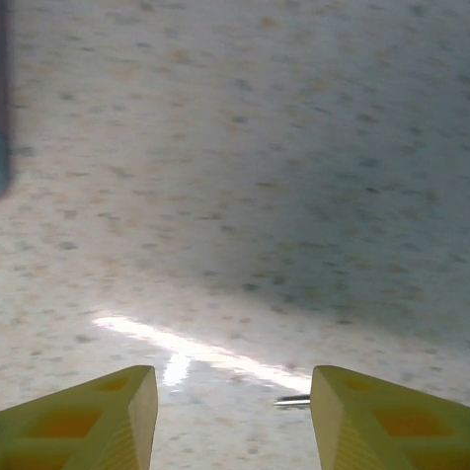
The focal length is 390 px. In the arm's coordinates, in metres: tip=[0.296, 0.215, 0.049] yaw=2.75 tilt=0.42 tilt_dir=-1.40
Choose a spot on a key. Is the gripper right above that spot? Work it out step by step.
Key: pixel (291, 400)
Spot straight below the gripper: (259, 329)
Offset right in the image ≈ 0.010 m
Offset up in the image ≈ -0.025 m
Image right, in the arm's axes = (cos(yaw), sin(yaw)) = (cos(2.75), sin(2.75)) = (-0.924, 0.382)
Image up, in the arm's axes = (-sin(yaw), cos(yaw)) = (-0.382, -0.924)
Move = offset right * image right + offset up * image up = 0.010 * (-0.924, 0.382) + (-0.025) * (-0.382, -0.924) = (0.000, 0.027) m
Target = tip + move = (0.296, 0.215) + (0.000, 0.027) = (0.296, 0.242) m
Length of the move = sqrt(0.000^2 + 0.027^2) = 0.027 m
Lined up (within 0.02 m)? 0.027 >= 0.02, so no
